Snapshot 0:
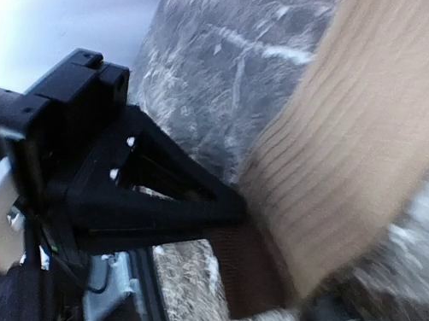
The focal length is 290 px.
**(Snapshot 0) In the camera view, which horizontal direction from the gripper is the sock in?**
right

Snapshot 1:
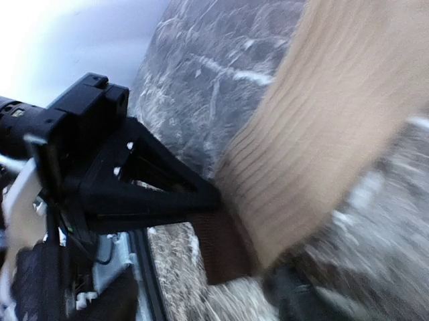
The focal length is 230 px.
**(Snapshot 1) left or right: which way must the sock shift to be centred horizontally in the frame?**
left

